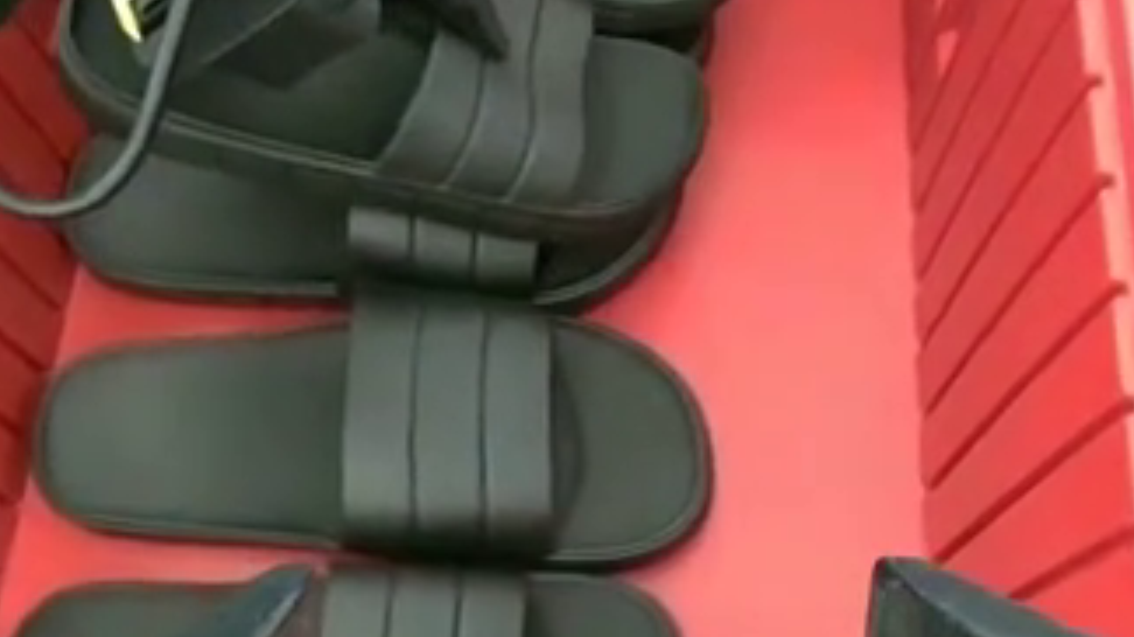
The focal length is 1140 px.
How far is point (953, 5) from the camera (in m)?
0.458
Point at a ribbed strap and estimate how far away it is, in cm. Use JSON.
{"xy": [446, 453], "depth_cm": 42.5}
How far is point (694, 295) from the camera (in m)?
0.496
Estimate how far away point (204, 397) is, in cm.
48.0
